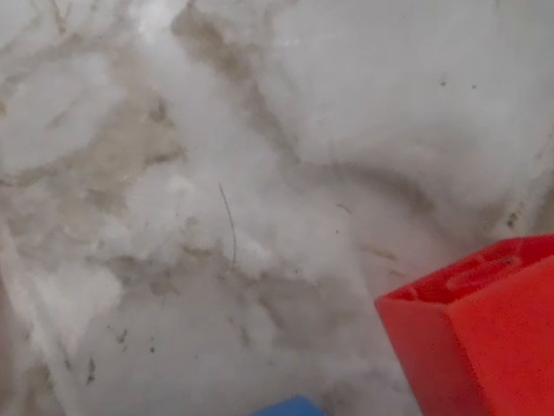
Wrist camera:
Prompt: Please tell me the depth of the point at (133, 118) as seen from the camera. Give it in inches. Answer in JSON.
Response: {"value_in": 5}

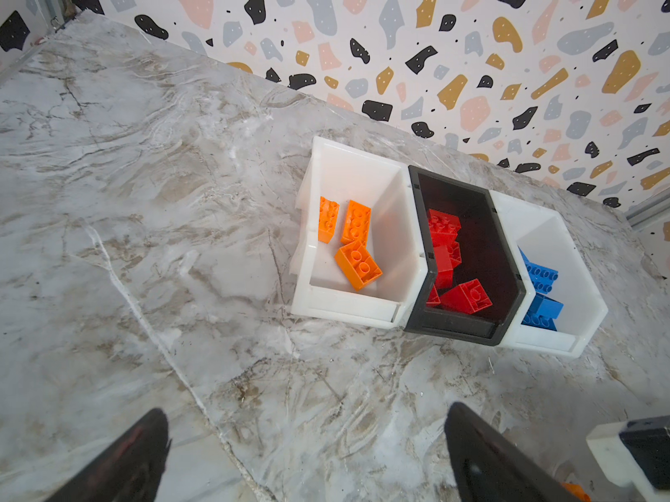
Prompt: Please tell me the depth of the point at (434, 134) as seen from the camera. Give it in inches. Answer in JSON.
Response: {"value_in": 24}

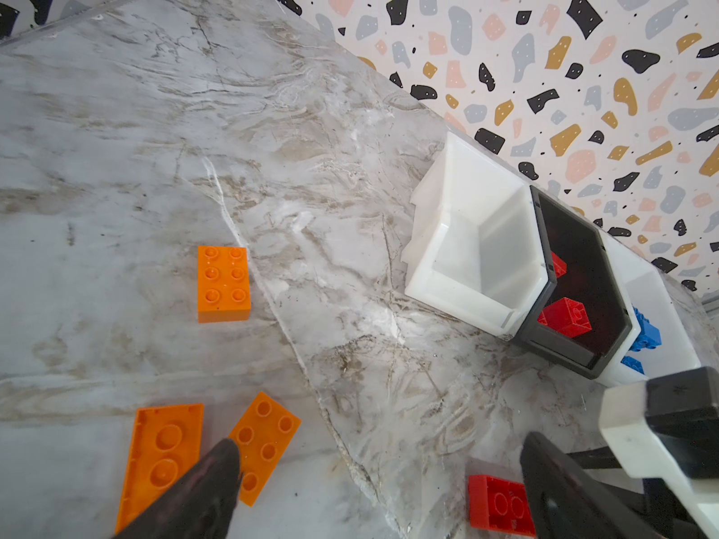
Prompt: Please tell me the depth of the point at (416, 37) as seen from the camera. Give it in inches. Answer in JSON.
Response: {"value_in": 19}

